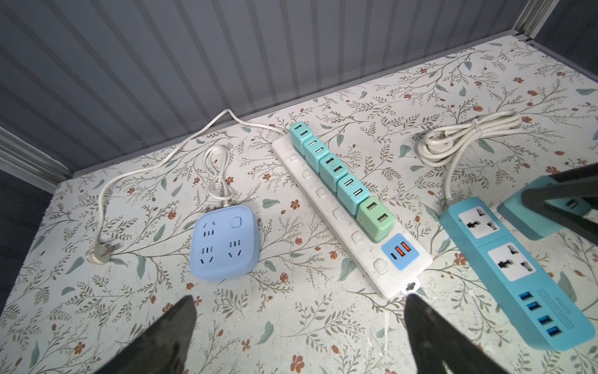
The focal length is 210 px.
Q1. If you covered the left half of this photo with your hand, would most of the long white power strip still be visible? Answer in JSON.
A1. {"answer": "yes"}

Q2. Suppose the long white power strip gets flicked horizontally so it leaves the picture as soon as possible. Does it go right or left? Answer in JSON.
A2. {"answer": "right"}

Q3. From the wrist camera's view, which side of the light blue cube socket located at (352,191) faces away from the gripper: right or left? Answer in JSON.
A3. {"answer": "right"}

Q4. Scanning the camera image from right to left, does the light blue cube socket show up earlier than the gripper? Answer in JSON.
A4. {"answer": "yes"}

